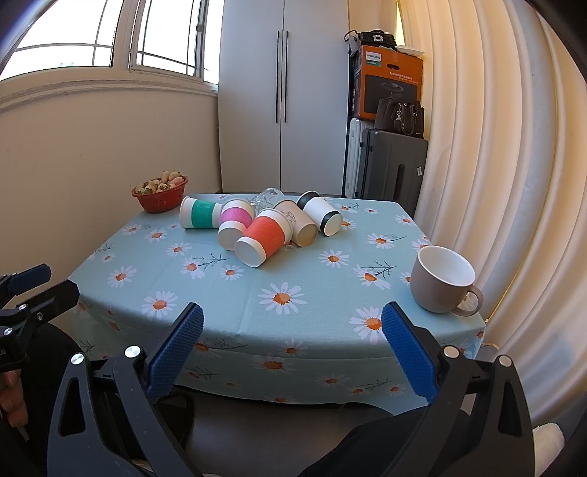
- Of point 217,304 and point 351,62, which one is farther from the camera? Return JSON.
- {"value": "point 351,62"}
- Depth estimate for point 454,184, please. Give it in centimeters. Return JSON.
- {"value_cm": 89}
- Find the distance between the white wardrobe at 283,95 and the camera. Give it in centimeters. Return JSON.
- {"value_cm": 143}
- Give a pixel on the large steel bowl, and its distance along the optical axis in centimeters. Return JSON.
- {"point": null, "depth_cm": null}
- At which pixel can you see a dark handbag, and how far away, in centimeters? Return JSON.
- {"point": [402, 117], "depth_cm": 103}
